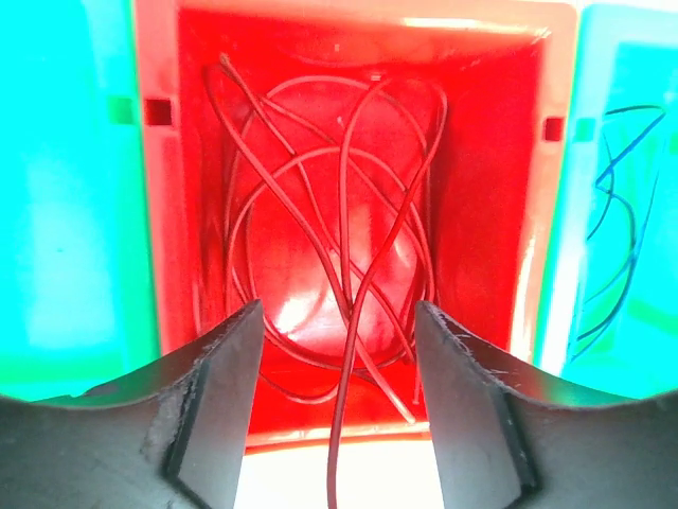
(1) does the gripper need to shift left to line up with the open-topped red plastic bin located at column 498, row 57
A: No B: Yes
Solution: A: No
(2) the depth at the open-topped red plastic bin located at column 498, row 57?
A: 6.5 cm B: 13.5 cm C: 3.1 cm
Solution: B: 13.5 cm
